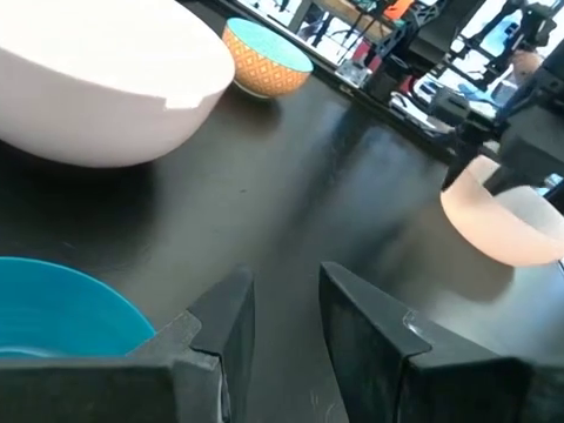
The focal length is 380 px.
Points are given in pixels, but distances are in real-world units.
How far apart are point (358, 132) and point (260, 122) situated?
0.693 feet

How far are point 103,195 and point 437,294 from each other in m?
0.315

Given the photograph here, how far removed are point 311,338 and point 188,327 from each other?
0.666ft

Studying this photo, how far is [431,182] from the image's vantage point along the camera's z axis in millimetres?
611

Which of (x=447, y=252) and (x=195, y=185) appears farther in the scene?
(x=447, y=252)

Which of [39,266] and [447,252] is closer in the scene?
[39,266]

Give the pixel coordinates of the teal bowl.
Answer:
[1,311]

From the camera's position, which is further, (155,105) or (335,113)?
(335,113)

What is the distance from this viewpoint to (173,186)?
0.297 metres

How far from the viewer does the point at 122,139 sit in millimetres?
212

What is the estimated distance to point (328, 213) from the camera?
387mm

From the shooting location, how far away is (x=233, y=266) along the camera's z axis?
0.268m

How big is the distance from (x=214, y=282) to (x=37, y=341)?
0.109 metres

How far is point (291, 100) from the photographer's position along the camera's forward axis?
56.9 centimetres

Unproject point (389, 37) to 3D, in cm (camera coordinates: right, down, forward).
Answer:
(17.5, -28.6, 63.9)

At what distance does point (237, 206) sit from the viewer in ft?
1.057

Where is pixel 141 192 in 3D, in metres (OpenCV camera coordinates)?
(-0.104, -0.014, 0.274)

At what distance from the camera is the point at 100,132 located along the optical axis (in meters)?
0.201
